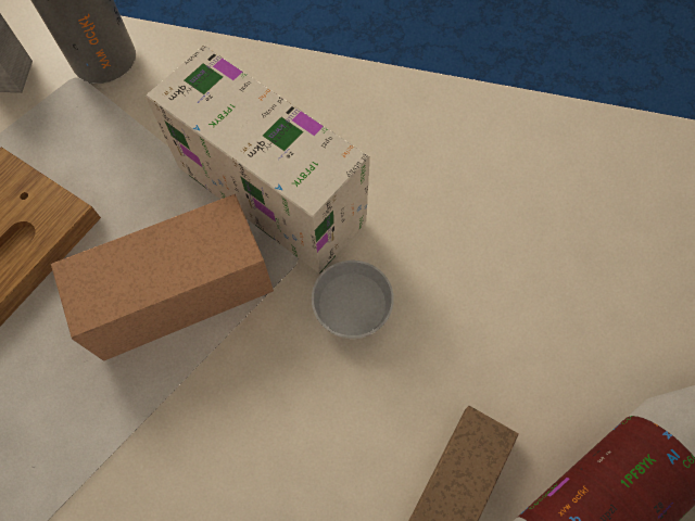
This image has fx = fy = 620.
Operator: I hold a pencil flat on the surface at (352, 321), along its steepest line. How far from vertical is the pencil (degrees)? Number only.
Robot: 90
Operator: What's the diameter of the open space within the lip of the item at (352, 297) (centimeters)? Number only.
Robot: 5.2
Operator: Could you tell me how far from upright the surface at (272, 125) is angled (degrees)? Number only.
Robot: 90
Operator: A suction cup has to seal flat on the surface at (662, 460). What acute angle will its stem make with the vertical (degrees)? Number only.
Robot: 9
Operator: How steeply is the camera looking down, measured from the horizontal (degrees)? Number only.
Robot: 67
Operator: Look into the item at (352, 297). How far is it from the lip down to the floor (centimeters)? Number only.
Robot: 1.3
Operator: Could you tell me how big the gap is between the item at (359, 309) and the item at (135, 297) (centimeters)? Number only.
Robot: 2.8
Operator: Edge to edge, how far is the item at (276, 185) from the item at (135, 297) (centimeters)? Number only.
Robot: 0.6
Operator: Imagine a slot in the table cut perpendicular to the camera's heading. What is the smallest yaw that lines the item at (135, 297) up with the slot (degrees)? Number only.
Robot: 24
